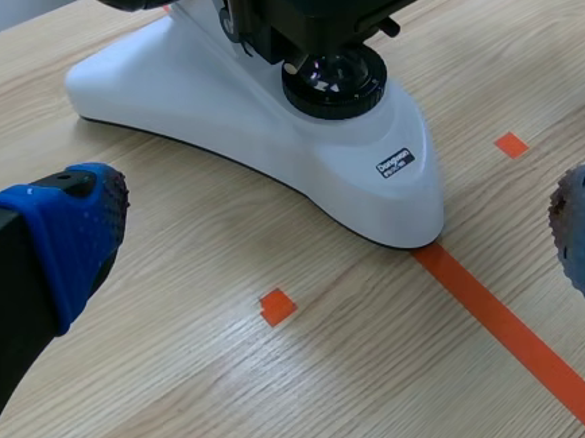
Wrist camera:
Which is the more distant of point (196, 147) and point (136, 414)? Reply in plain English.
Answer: Point (196, 147) is more distant.
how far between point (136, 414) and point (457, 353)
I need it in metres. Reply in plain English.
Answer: About 0.184 m, straight-line.
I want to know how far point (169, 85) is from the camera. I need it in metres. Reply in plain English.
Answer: 0.366 m.
